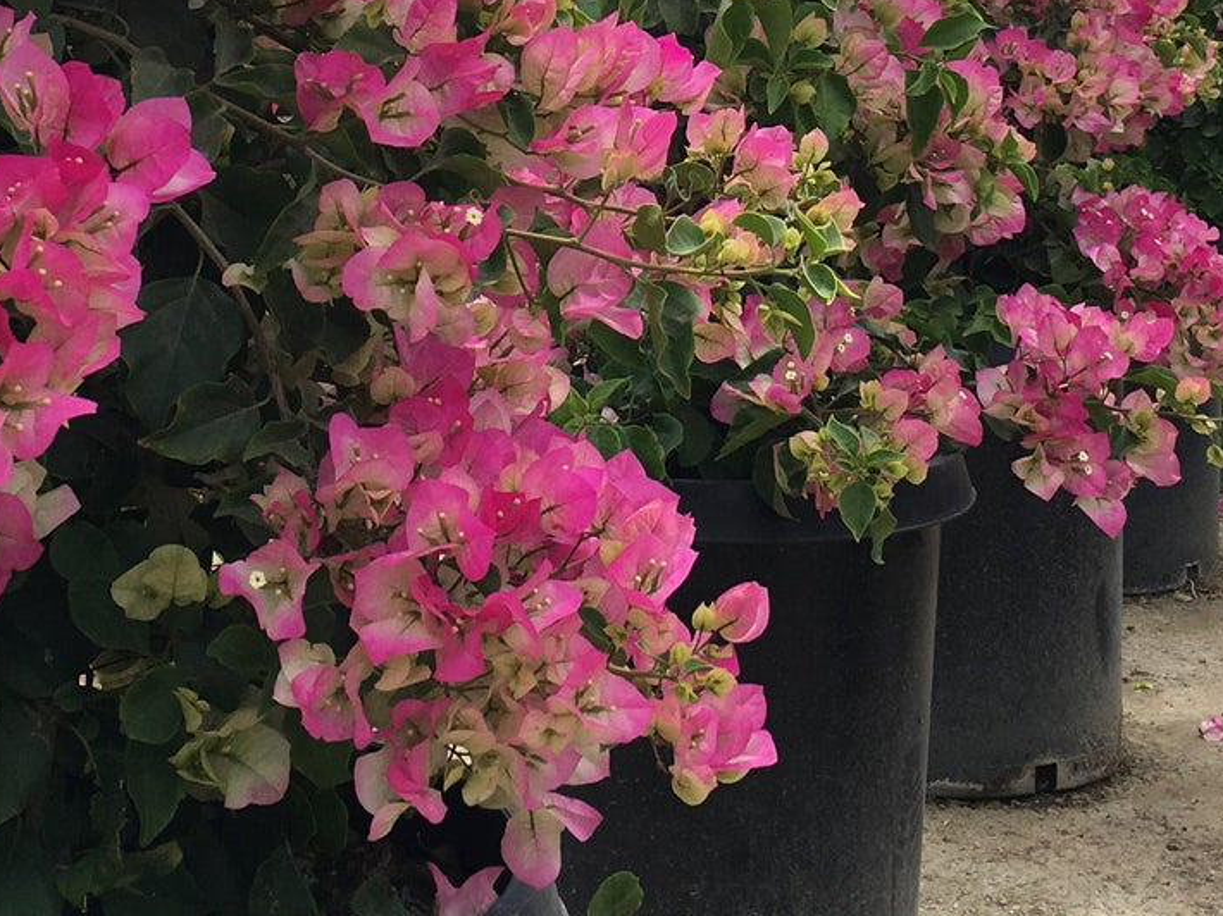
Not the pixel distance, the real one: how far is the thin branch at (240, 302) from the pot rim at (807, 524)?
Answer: 4.0 feet
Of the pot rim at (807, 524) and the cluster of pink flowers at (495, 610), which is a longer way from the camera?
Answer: the pot rim
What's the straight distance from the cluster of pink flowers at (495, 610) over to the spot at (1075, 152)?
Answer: 6.9 feet
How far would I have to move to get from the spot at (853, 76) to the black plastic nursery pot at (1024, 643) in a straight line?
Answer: 3.7 feet
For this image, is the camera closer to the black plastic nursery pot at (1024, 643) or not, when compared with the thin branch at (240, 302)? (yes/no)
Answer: no
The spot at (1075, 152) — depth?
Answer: 11.8 feet
